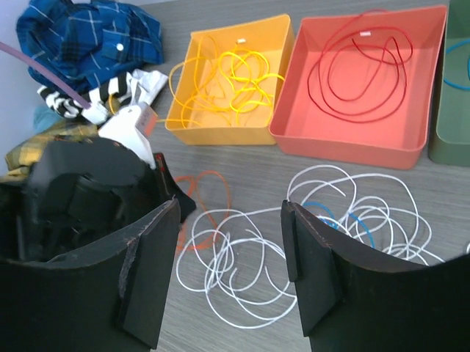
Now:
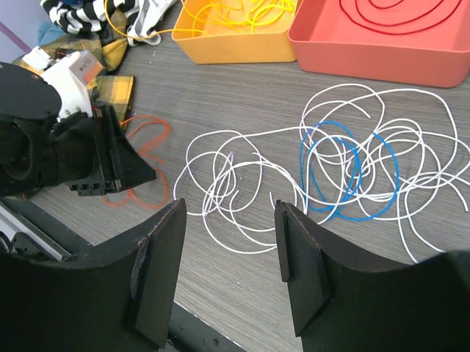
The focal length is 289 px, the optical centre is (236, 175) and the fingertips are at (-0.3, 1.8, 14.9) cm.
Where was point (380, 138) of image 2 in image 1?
[355, 216]
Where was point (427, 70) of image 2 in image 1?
[386, 159]
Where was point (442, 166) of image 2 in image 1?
[409, 238]
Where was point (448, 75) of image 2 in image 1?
[403, 162]
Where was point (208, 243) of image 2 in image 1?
[212, 318]
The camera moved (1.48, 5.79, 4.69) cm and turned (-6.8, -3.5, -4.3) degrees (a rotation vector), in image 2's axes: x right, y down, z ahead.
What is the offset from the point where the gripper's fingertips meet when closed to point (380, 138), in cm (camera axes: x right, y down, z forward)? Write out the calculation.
Same point in image 1: (355, 216)
Lens distortion: small
Without the rotation = (355, 216) rotated by (6.8, 3.5, 4.3) degrees = (372, 192)
Disparity in y = 192 - 138 = 54 px
Pixels from centre = 192 - 175 = 17 px
Depth = (focal length * move down - pixels from centre * move ahead) / disparity = (289 * 5.79 - 17 * 4.69) / 54 = (1673.31 - 79.73) / 54 = 1593.58 / 54 = 29.5 cm
Right of the camera ~ 15.0 cm
Down from the camera ~ -3.9 cm
Offset = (right, down, depth) - fingertips = (15.0, -3.9, 29.5) - (-0.3, 1.8, 14.9) = (15.3, -5.7, 14.6) cm
Between the fingers? no
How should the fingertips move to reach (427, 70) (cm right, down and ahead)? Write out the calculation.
Same point in image 1: (386, 159)
Lens distortion: small
Without the rotation = (386, 159) rotated by (6.8, 3.5, 4.3) degrees = (413, 136)
Disparity in y = 136 - 70 = 66 px
Pixels from centre = 136 - 175 = -39 px
Depth = (focal length * move down - pixels from centre * move ahead) / disparity = (289 * 5.79 - (-39) * 4.69) / 66 = (1673.31 - (-182.91)) / 66 = 1856.22 / 66 = 28.1 cm
Right of the camera ~ 18.9 cm
Down from the camera ~ -10.4 cm
Offset = (right, down, depth) - fingertips = (18.9, -10.4, 28.1) - (-0.3, 1.8, 14.9) = (19.2, -12.2, 13.2) cm
Between the fingers? no
